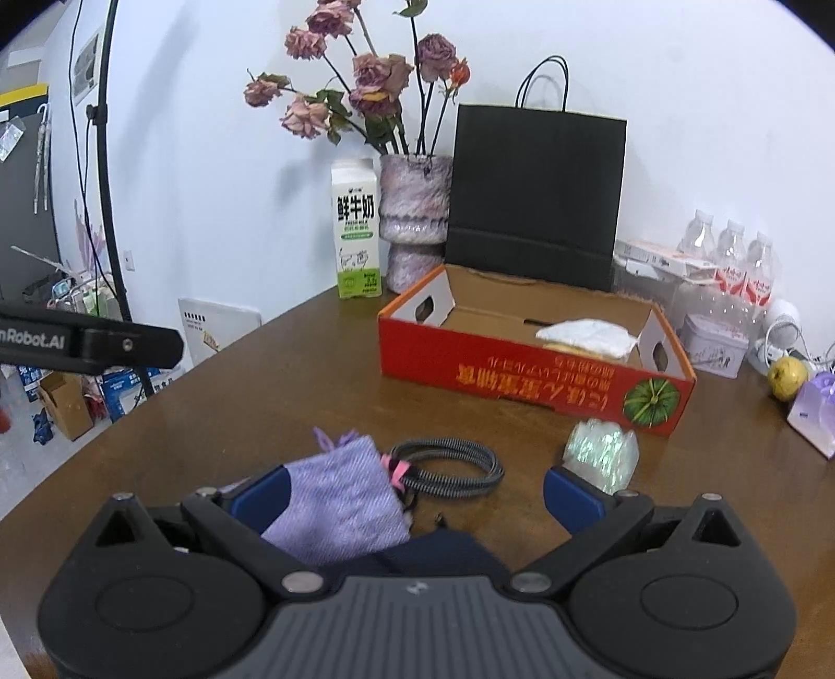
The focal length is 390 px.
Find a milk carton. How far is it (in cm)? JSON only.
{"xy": [358, 235], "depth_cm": 59.0}
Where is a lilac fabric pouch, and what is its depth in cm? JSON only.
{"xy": [342, 502], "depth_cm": 20.9}
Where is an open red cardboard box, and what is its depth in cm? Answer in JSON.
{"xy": [512, 371], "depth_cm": 36.7}
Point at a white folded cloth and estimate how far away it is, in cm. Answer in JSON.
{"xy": [587, 335], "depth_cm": 38.8}
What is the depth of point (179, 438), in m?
0.325
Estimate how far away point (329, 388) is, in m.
0.407
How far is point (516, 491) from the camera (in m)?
0.286
